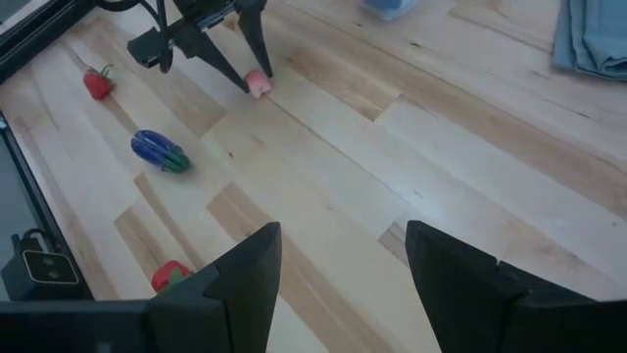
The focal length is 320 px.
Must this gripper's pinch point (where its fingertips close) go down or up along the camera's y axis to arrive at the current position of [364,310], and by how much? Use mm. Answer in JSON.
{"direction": "down", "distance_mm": 85}

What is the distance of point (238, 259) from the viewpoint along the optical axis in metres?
0.08

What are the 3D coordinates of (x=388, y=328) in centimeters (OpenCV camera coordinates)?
(5.6, 11.4, 24.2)

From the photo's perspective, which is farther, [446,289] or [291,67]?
[291,67]

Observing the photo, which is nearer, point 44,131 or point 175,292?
point 175,292

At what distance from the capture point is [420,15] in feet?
1.19

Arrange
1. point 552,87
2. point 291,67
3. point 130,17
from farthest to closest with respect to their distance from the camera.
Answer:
point 130,17, point 291,67, point 552,87

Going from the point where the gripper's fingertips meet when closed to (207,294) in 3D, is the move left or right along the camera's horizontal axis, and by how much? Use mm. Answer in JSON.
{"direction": "left", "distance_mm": 31}

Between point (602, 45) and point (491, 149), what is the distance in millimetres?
130

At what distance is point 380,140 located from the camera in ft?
1.01

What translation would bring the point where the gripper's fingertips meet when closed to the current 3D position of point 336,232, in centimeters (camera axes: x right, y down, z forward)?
(0.9, 2.9, 17.4)

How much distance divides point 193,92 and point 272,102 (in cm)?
11.6

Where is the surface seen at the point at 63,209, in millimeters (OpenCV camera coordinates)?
(-302, 36, 379)

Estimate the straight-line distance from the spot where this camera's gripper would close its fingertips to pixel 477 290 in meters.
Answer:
0.05

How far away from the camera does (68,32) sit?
54.4 cm

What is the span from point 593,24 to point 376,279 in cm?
30.2

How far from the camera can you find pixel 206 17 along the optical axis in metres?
0.32

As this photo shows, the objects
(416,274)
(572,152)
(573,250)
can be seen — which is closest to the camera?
(416,274)

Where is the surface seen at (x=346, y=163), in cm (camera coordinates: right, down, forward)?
(3.0, -1.5, 30.8)

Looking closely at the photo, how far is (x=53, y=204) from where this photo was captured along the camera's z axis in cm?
38.6

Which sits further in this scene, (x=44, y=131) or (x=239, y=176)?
(x=44, y=131)

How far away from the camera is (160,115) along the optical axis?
402 mm

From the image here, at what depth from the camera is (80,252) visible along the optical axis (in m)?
0.35

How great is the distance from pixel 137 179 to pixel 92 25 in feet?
1.16

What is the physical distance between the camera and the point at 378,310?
0.25 m

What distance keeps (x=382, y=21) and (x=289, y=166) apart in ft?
0.68

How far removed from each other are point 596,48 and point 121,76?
1.815ft
